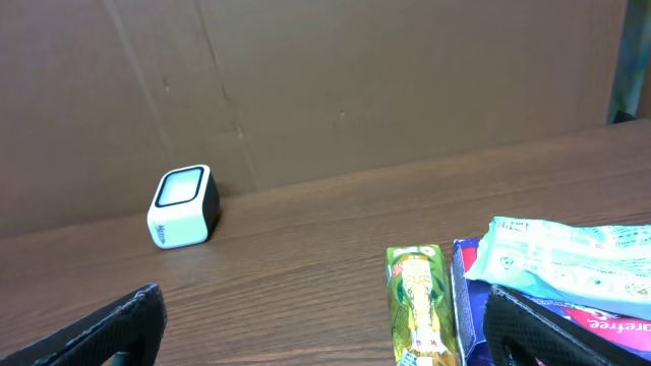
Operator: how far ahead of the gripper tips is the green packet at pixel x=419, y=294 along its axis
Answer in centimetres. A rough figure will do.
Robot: 14
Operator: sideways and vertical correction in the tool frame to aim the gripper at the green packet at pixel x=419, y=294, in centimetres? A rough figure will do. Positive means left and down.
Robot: -8, 13
